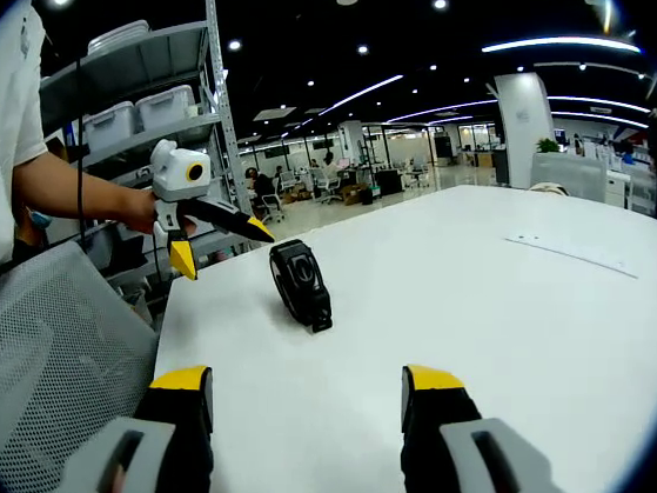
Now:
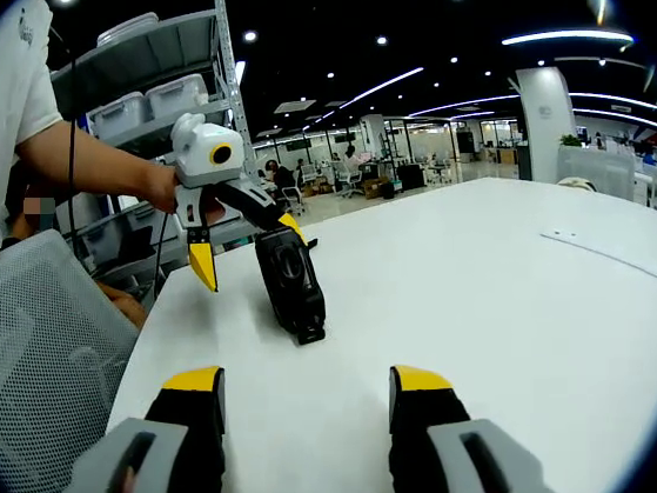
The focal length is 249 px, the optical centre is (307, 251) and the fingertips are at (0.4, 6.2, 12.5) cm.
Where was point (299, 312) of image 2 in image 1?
[311, 308]
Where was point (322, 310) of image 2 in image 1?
[328, 304]
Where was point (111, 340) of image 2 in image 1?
[133, 346]
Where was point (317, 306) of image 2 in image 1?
[324, 302]
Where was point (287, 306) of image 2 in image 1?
[301, 304]
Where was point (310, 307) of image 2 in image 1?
[319, 303]
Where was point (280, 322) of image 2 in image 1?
[295, 317]
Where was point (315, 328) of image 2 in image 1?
[325, 318]
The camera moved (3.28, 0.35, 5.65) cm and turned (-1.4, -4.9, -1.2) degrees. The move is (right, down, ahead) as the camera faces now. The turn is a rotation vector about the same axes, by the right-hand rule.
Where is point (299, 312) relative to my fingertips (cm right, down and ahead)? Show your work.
In image 1: (311, 308)
Lens distortion: small
Without the rotation = (311, 308) rotated by (1.4, 4.9, 1.2) degrees = (331, 302)
Shift in x = 331 - 299 = 32 px
Pixels from centre = 331 - 307 = 24 px
Depth = (focal length * move right - pixels from centre * move ahead) / shift = (249 * 3.28 - 24 * 5.65) / 32 = (816.72 - 135.6) / 32 = 681.12 / 32 = 21.3 cm
Right of the camera = (x - centre x) * depth / focal length = (299 - 307) * 21.3 / 249 = -0.7 cm
Down from the camera = (y - centre y) * depth / focal length = (312 - 251) * 21.3 / 249 = 5.2 cm
Offset = (right, down, depth) - fingertips = (-0.7, 5.2, 21.3) - (0.4, 6.2, 12.5) = (-1.1, -1.0, 8.8) cm
If I closed now, would that point be between the fingertips? no
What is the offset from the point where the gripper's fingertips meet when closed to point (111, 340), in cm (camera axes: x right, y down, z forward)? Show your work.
In image 1: (133, 346)
Lens distortion: too large to triangulate
Depth by eye ~ 21.7 cm
Right of the camera ~ -23.9 cm
Down from the camera ~ 10.8 cm
Offset = (right, down, depth) - fingertips = (-23.9, 10.8, 21.7) - (0.4, 6.2, 12.5) = (-24.3, 4.6, 9.2) cm
If I closed now, would that point be between the fingertips? no
